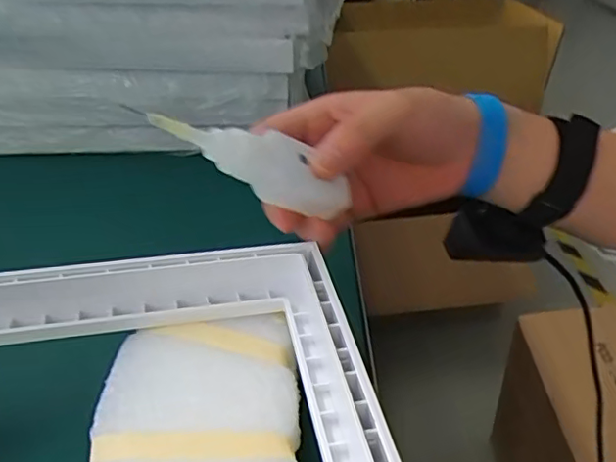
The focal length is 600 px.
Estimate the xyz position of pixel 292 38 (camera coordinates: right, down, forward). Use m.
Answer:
(-0.012, -0.149, 0.462)

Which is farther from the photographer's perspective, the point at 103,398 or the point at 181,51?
the point at 181,51

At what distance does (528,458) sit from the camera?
2.994ft

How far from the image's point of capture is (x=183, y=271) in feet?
0.929

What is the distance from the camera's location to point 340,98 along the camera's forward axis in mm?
334

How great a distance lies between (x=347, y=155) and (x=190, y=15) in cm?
23.0

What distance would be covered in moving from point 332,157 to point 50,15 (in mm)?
283

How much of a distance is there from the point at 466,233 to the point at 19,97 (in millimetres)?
371

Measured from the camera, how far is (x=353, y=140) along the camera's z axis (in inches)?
11.59

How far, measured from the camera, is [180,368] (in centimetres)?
26.0

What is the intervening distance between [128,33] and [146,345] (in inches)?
10.96

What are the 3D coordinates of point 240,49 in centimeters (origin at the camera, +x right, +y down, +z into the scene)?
(-5.3, -14.2, 46.4)

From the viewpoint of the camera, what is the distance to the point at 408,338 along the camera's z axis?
1.378 metres

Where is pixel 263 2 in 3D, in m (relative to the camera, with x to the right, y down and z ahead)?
(-0.032, -0.168, 0.438)

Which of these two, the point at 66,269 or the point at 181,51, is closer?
the point at 66,269

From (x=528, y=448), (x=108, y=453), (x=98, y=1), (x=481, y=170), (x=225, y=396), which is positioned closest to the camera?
(x=108, y=453)

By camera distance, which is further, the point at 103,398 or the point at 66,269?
the point at 66,269

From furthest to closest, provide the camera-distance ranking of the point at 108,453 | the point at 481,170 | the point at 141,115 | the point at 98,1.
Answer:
1. the point at 141,115
2. the point at 98,1
3. the point at 481,170
4. the point at 108,453

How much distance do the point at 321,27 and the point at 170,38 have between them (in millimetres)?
116

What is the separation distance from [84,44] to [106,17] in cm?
3.1

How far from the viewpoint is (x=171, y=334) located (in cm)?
27.8

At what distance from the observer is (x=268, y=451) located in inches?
8.97

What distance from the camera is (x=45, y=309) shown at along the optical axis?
10.93 inches
